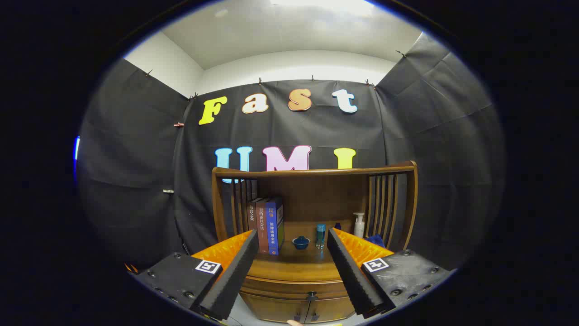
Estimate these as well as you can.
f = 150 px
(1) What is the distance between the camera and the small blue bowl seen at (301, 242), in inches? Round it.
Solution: 22in.
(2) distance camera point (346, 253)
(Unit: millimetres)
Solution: 87mm.
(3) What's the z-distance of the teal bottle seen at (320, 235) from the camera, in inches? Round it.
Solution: 22in.
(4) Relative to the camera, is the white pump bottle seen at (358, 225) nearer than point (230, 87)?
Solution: Yep.
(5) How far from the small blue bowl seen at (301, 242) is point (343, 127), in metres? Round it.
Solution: 0.94m.
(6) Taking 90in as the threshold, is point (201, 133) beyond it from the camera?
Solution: Nope.
